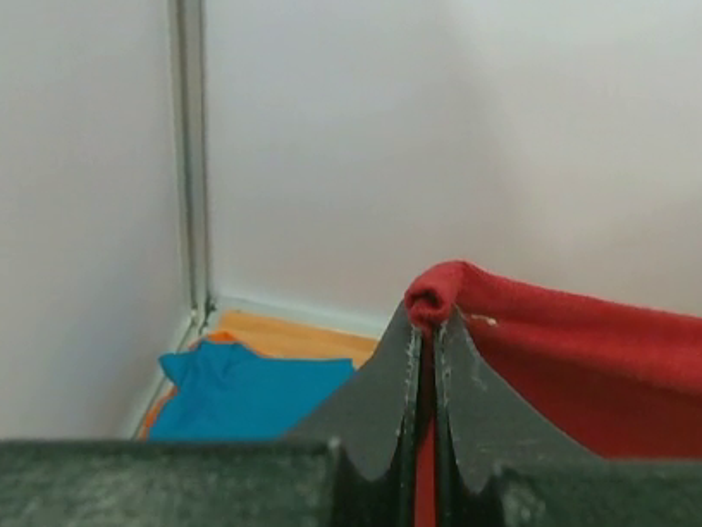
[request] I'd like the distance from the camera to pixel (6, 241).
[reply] Around 51.6 cm.
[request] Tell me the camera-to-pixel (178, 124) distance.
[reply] Around 78.3 cm.
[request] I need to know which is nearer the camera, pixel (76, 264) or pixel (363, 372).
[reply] Pixel (363, 372).
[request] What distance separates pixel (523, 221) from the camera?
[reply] Around 82.0 cm.
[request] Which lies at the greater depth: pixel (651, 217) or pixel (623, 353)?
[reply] Pixel (651, 217).
